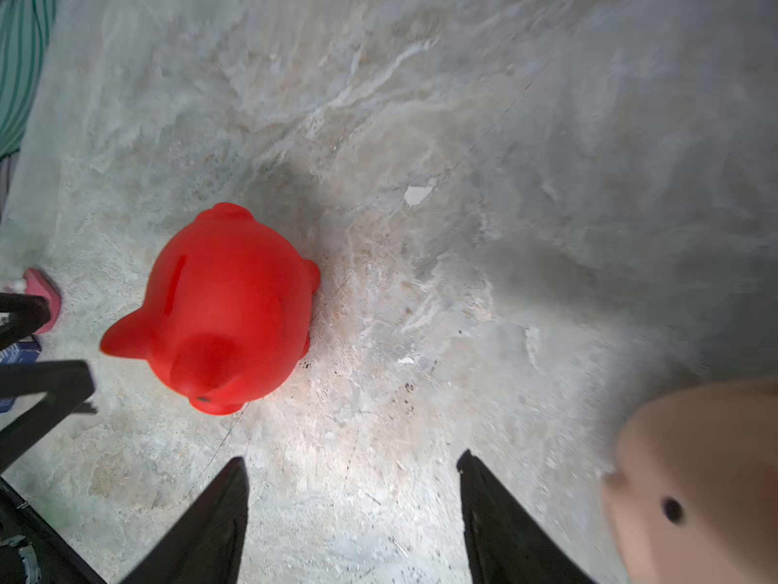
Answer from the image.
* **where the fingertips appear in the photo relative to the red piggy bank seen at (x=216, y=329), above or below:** below
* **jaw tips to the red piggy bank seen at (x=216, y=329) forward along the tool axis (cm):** 8.4
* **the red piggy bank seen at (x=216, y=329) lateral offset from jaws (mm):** 70 to the left
